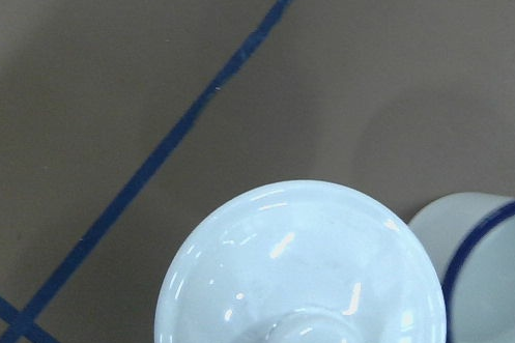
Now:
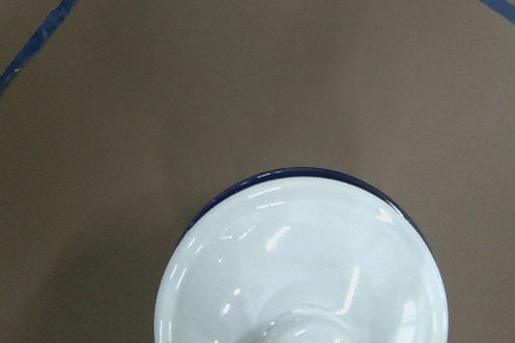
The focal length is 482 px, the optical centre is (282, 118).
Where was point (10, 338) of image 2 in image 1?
hidden
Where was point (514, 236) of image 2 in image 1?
out of view
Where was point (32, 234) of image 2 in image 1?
hidden
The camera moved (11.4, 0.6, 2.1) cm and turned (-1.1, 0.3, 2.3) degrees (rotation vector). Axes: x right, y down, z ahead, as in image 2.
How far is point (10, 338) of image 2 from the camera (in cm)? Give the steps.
In image 1: hidden, so can't triangulate
Estimated depth ≈ 27.5 cm
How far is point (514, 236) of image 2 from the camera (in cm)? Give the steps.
In image 1: out of view, so can't triangulate
Estimated depth ≈ 28.6 cm
